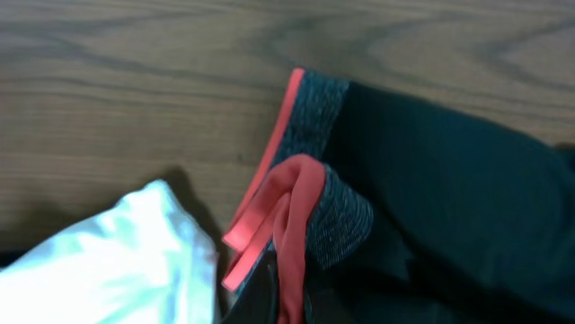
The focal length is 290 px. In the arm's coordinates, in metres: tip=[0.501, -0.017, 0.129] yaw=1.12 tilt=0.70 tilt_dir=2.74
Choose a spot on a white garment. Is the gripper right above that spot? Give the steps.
White garment: at (122, 270)
Spot straight below the gripper: (294, 248)
Error right in the image: about -0.111 m
Error up in the image: about -0.015 m
Image right, in the arm's axes = (cos(yaw), sin(yaw)) = (cos(1.12), sin(1.12)) = (0.436, 0.900)
Image up, in the arm's axes = (-sin(yaw), cos(yaw)) = (-0.900, 0.436)
Move = error right * image right + error up * image up = -0.111 * (0.436, 0.900) + (-0.015) * (-0.900, 0.436) = (-0.035, -0.106) m
Target = tip + move = (0.501, -0.017) + (-0.035, -0.106) = (0.466, -0.123) m
Distance to move = sqrt((-0.035)^2 + (-0.106)^2) = 0.112 m
Lined up (within 0.02 m)? 0.112 >= 0.02, so no
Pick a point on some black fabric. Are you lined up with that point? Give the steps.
Black fabric: at (468, 185)
Spot straight below the gripper: (294, 248)
Error right in the image: about 0.136 m
Error up in the image: about 0.048 m
Image right, in the arm's axes = (cos(yaw), sin(yaw)) = (cos(1.12), sin(1.12)) = (0.436, 0.900)
Image up, in the arm's axes = (-sin(yaw), cos(yaw)) = (-0.900, 0.436)
Move = error right * image right + error up * image up = 0.136 * (0.436, 0.900) + 0.048 * (-0.900, 0.436) = (0.016, 0.143) m
Target = tip + move = (0.501, -0.017) + (0.016, 0.143) = (0.517, 0.126) m
Distance to move = sqrt(0.016^2 + 0.143^2) = 0.144 m
Lined up (within 0.02 m)? 0.144 >= 0.02, so no
